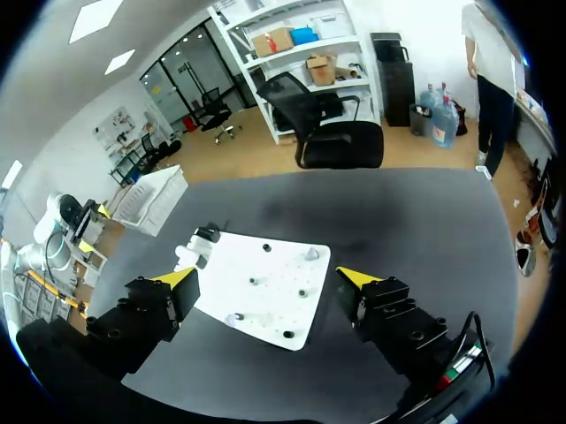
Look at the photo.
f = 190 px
pixel x=360, y=238 to pixel x=391, y=123 dist (m)	1.95
depth at pixel x=391, y=123 (m)	1.55
pixel x=360, y=238 or pixel x=371, y=302 farther away	pixel x=360, y=238
real distance pixel x=331, y=70 to pixel x=158, y=73 (m)	3.94
pixel x=331, y=70 to pixel x=401, y=291 depth separation (m)	1.15
range to pixel x=158, y=73 (m)	2.85
